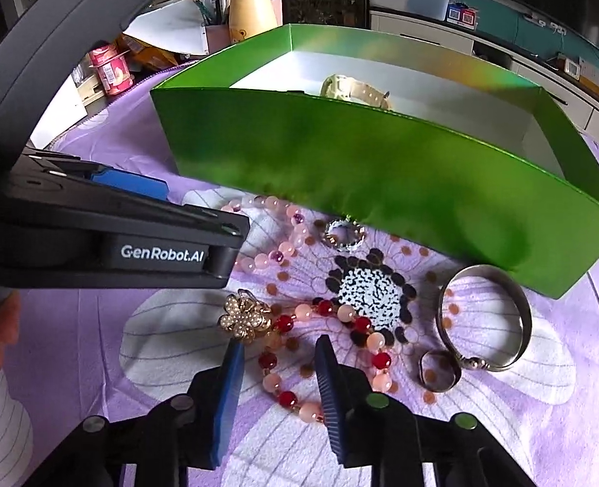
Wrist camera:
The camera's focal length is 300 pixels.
### The point at [106, 66]: more than 20 cm from the lens or not?
a) Yes
b) No
a)

### how far away is the point at [145, 358] from the camera in this shot
a) 6.8 cm
b) 12.2 cm
c) 3.8 cm
b)

### The point at [431, 329] and the point at [106, 66]: distance?
a) 52.0 cm
b) 178.8 cm
c) 96.4 cm
a)

### What's the range from the camera to the point at [430, 77]?
a) 53.7 cm
b) 247.0 cm
c) 115.1 cm
d) 25.0 cm
d)

### farther from camera: the point at [431, 329] than the point at [325, 68]?
a) No
b) Yes
a)

